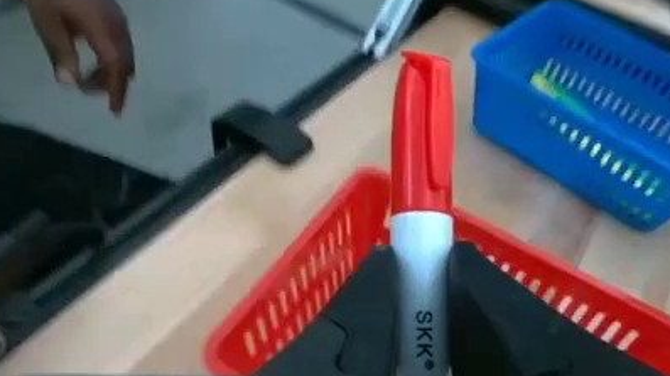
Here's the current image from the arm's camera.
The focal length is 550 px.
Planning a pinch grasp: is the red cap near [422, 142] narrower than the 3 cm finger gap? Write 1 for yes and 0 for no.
1
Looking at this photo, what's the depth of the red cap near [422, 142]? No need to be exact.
It's 11 cm away.
